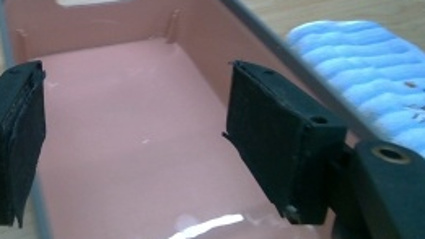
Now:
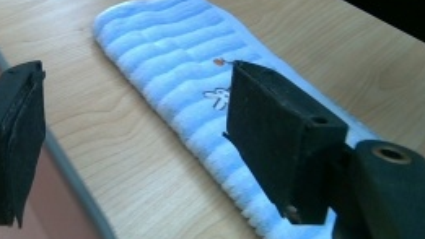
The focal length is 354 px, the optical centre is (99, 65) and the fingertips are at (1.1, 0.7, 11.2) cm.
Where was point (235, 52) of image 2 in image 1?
[424, 80]
